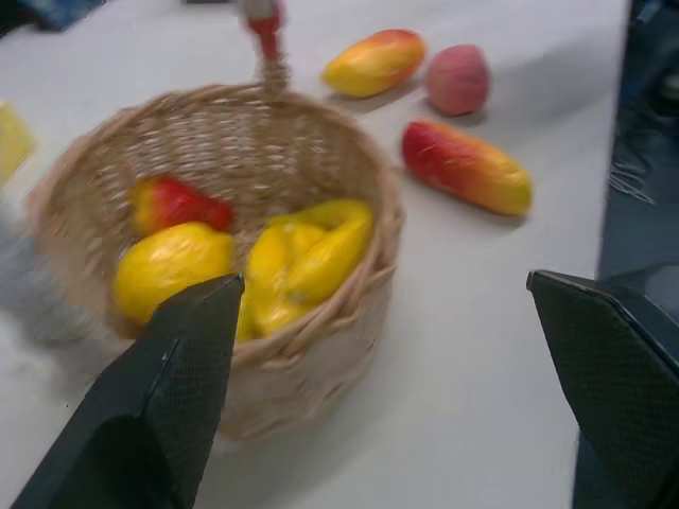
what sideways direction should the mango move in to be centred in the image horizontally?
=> left
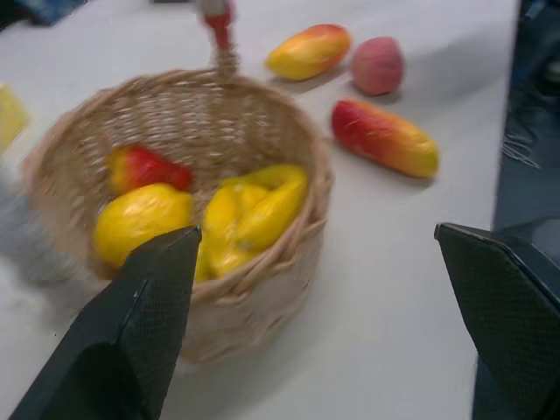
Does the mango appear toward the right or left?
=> right
